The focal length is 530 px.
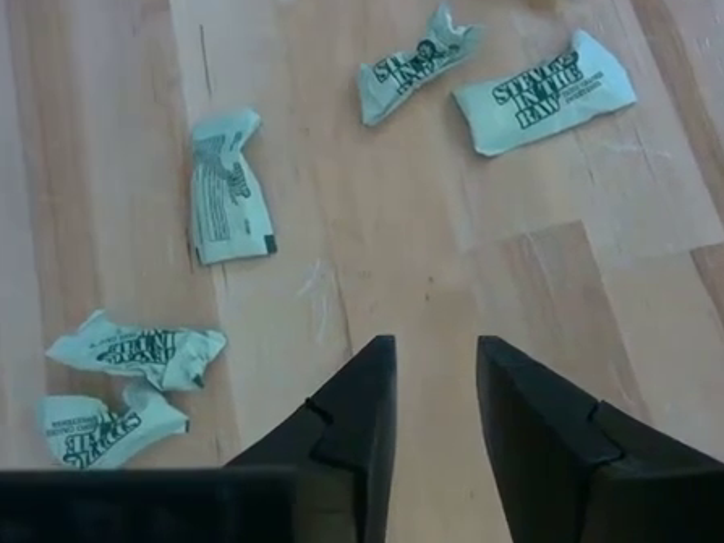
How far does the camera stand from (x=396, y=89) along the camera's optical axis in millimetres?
192

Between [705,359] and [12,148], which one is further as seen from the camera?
[12,148]

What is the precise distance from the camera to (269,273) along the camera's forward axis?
0.640ft

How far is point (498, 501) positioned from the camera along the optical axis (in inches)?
6.43

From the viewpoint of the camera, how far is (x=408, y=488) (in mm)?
170

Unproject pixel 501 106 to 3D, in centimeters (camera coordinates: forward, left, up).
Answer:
(18.6, -5.0, 5.9)

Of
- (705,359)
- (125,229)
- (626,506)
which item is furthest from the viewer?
(125,229)

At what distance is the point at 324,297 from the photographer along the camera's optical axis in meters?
0.189

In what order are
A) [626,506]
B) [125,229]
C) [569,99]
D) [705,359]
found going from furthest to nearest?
[125,229], [569,99], [705,359], [626,506]

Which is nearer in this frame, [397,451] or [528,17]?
[397,451]

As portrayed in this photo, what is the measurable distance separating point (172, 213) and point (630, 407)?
17.7 cm

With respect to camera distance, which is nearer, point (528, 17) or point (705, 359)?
point (705, 359)

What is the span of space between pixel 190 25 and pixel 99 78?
0.045 metres

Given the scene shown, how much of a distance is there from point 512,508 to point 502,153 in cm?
13.4

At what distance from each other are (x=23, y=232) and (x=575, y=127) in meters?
0.218

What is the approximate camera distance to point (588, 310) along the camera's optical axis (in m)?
0.170

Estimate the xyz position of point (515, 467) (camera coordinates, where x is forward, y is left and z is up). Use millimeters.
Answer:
(83, -25, -31)

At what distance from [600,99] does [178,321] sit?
0.171 metres

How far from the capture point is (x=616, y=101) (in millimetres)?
180

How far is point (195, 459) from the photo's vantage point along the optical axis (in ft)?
0.608

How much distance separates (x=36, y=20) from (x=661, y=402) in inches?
11.64

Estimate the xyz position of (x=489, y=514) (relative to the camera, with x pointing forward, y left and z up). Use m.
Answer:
(0.163, -0.040, -0.077)

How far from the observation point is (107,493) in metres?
0.035
